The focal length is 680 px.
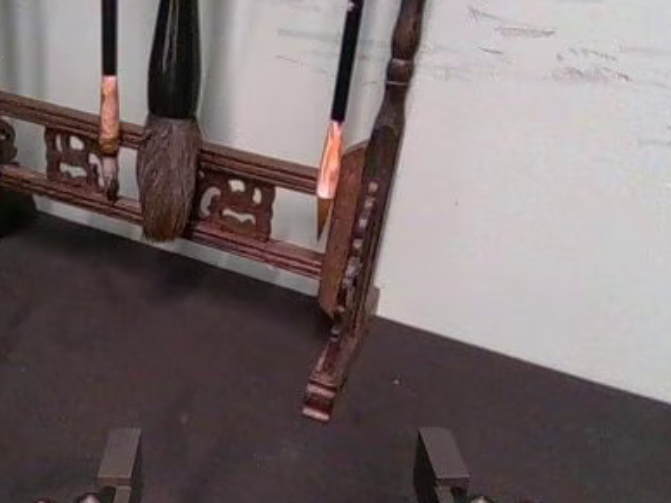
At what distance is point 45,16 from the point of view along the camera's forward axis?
40.5cm

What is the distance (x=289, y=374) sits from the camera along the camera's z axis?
0.356m

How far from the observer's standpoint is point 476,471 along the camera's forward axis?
31.8cm

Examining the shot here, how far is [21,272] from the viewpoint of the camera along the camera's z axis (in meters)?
0.399

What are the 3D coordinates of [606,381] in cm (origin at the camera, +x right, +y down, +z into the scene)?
(14.3, 6.9, 38.6)

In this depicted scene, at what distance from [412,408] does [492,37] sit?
0.603 ft

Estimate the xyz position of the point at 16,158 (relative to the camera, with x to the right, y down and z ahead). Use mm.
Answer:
(-219, -64, 444)

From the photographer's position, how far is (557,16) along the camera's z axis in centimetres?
31.7

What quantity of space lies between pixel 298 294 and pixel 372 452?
0.129 m

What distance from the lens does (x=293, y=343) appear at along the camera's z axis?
0.380 meters

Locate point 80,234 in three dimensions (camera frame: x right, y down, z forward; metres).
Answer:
(-0.174, -0.012, 0.448)

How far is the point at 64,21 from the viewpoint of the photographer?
1.320ft

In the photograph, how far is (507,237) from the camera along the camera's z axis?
36.9 centimetres

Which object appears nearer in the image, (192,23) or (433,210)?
(192,23)

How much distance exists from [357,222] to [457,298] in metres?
0.103

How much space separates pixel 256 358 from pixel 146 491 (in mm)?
102

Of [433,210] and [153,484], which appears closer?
[153,484]

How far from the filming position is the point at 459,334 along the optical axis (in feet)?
1.322

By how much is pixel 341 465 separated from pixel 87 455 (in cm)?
11.2

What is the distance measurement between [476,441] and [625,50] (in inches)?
7.48

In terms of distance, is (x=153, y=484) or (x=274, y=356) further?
(x=274, y=356)
